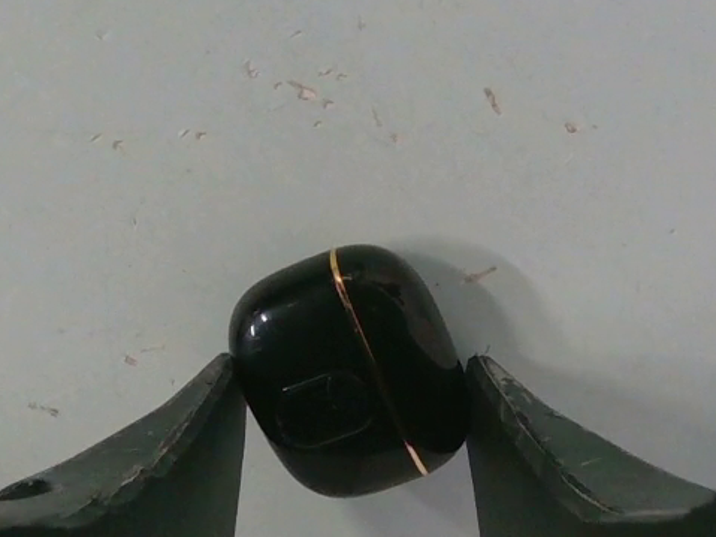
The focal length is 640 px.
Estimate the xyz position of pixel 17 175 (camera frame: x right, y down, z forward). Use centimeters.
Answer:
(-7.5, -2.0, 14.1)

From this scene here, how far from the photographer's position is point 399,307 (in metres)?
0.13

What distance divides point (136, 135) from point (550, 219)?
91mm

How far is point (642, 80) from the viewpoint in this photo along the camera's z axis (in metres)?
0.13

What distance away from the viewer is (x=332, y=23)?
0.13 metres

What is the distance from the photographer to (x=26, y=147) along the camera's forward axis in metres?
0.14

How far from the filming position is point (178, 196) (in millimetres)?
141

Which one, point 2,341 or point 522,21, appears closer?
point 522,21

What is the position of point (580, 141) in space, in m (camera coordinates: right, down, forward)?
(0.047, -0.027, 0.135)

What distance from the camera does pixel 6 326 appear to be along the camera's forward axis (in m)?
0.15

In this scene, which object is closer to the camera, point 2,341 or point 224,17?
point 224,17

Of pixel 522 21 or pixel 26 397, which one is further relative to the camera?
pixel 26 397

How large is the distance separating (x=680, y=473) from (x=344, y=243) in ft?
0.33

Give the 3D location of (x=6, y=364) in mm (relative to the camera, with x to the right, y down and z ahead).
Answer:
(-85, 23, 153)

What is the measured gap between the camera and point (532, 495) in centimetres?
9.0

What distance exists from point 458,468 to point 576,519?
87 mm

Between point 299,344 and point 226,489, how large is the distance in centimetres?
3.0

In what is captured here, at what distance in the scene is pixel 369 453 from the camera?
0.13m

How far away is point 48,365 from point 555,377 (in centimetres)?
12.0

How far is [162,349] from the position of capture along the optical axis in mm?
151
